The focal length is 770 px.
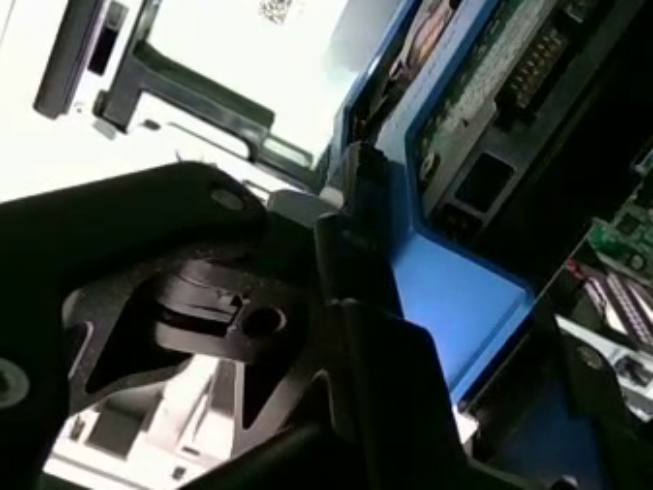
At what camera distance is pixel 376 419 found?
0.08 meters

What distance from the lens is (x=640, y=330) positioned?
0.37 m

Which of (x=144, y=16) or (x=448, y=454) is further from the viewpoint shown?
(x=144, y=16)

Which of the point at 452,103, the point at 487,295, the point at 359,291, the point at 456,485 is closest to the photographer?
the point at 456,485

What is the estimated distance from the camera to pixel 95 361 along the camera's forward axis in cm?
9.8

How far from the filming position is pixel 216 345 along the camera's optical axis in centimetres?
11.2

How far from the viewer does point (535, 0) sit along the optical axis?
0.422 ft

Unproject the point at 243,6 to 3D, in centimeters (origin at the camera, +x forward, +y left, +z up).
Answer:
(27.6, 2.9, 8.3)

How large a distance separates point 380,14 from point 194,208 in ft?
0.62

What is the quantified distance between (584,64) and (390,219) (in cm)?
4.2

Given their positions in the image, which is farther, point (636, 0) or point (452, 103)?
point (452, 103)

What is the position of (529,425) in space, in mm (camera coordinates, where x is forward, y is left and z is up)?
(119, -33, -29)

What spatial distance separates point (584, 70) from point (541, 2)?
0.02m

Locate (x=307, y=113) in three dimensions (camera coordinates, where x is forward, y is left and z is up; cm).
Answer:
(29.1, 0.7, 4.9)

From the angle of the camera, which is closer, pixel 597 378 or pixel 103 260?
pixel 103 260

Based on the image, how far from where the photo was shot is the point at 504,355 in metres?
0.13

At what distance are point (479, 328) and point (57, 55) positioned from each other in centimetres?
20.2

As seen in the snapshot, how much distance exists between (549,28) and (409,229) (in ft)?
0.13

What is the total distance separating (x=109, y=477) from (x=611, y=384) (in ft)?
1.73

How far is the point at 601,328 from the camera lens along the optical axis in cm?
31.6

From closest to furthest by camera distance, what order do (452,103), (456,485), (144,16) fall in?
(456,485)
(452,103)
(144,16)

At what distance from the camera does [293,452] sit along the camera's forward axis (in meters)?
0.08

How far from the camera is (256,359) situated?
113 millimetres
